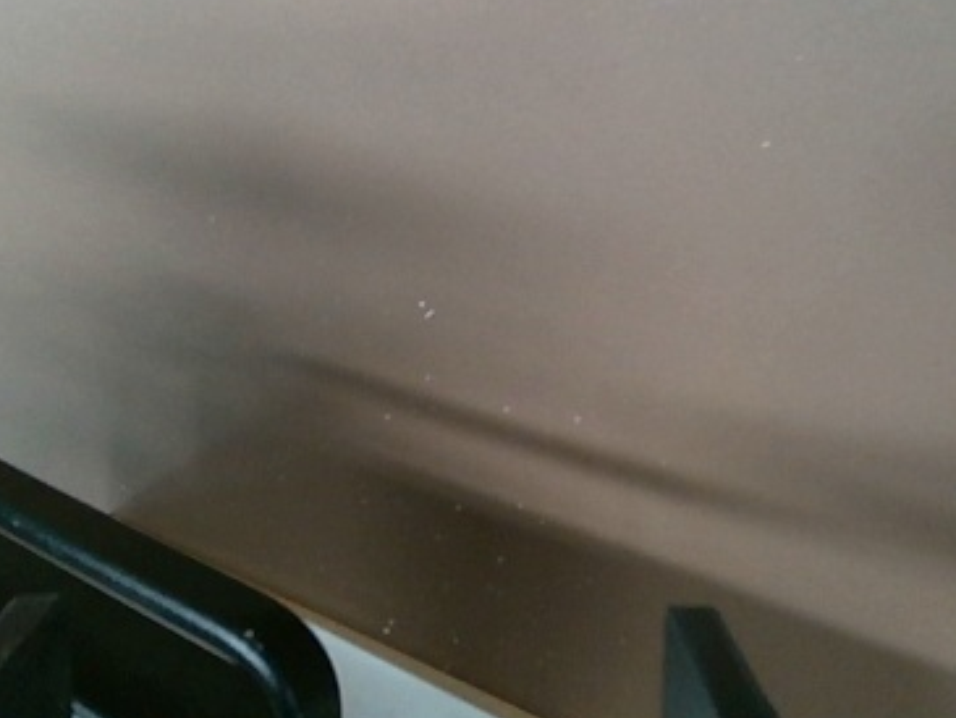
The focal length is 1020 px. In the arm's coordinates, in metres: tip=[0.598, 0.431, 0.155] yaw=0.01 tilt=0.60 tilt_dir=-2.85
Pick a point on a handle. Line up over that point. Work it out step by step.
Handle: at (98, 580)
Where the gripper would land: (694, 342)
Gap right in the picture: about -0.090 m
Gap up in the picture: about -0.031 m
Picture right, in the arm's axes = (cos(yaw), sin(yaw)) = (cos(0.01), sin(0.01)) = (1.000, 0.010)
Picture up, in the arm's axes = (-sin(yaw), cos(yaw)) = (-0.010, 1.000)
Move = gap right * picture right + gap up * picture up = -0.090 * (1.000, 0.010) + (-0.031) * (-0.010, 1.000) = (-0.090, -0.032) m
New position = tip + move = (0.598, 0.431) + (-0.090, -0.032) = (0.508, 0.399) m
Length of the move = sqrt((-0.090)^2 + (-0.032)^2) = 0.096 m
Lined up to begin with (within 0.02 m)? 0.096 >= 0.02, so no
